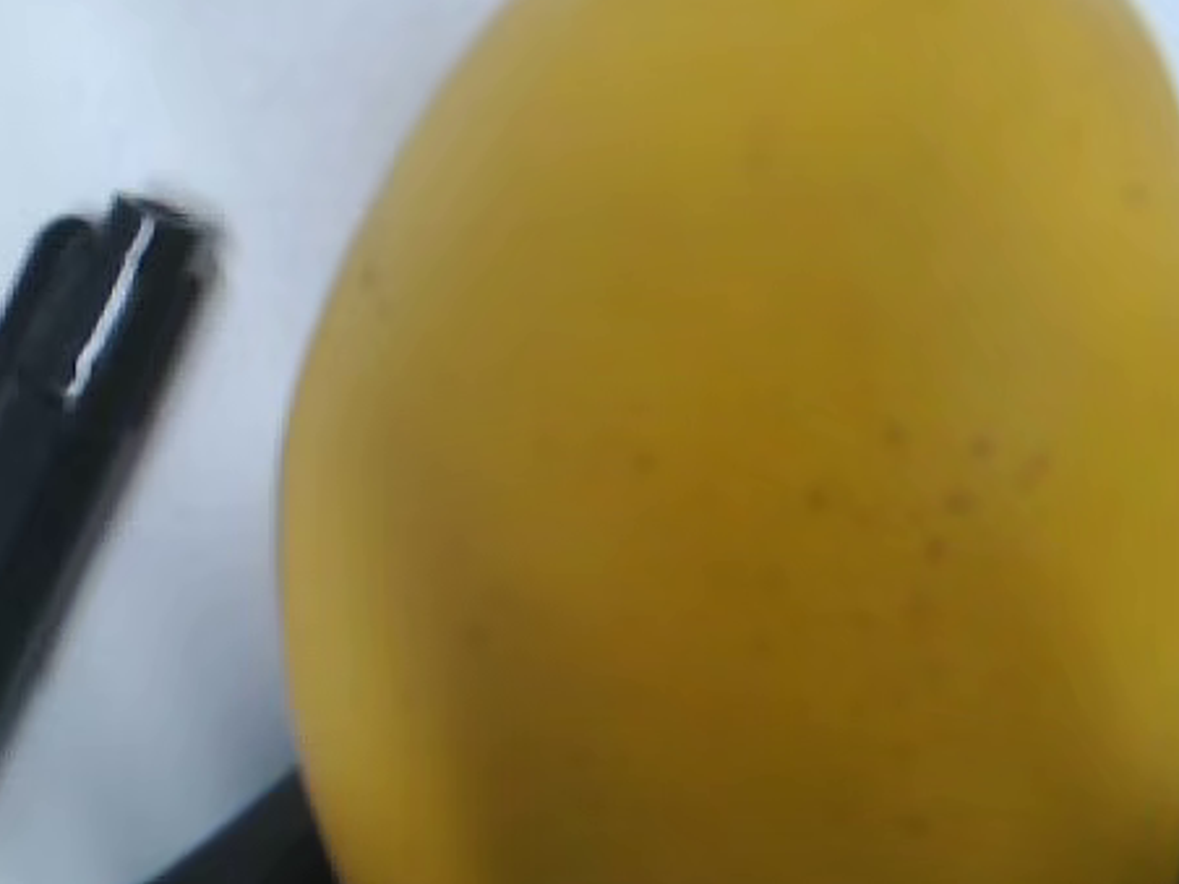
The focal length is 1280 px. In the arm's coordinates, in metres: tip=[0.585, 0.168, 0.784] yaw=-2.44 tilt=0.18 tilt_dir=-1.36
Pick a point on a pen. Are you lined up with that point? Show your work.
Pen: at (29, 462)
Where the gripper would land: (748, 784)
Error right in the image ≈ -0.060 m
Error up in the image ≈ 0.036 m
Image right, in the arm's axes = (cos(yaw), sin(yaw)) = (cos(-2.44), sin(-2.44)) = (-0.764, -0.645)
Image up, in the arm's axes = (-sin(yaw), cos(yaw)) = (0.645, -0.764)
Move = error right × image right + error up × image up = -0.060 × (-0.764, -0.645) + 0.036 × (0.645, -0.764) = (0.069, 0.011) m
Target = tip + move = (0.585, 0.168) + (0.069, 0.011) = (0.654, 0.179) m
Distance to move = √(0.069² + 0.011²) = 0.070 m
Lined up (within 0.02 m)? 0.070 ≥ 0.02, so no
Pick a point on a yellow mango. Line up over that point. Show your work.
Yellow mango: at (755, 475)
Where the gripper would land: (748, 784)
Error right in the image ≈ -0.005 m
Error up in the image ≈ 0.044 m
Image right, in the arm's axes = (cos(yaw), sin(yaw)) = (cos(-2.44), sin(-2.44)) = (-0.764, -0.645)
Image up, in the arm's axes = (-sin(yaw), cos(yaw)) = (0.645, -0.764)
Move = error right × image right + error up × image up = -0.005 × (-0.764, -0.645) + 0.044 × (0.645, -0.764) = (0.032, -0.030) m
Target = tip + move = (0.585, 0.168) + (0.032, -0.030) = (0.617, 0.138) m
Distance to move = √(0.032² + (-0.030)²) = 0.044 m
Lined up already (within 0.02 m)? 0.044 ≥ 0.02, so no
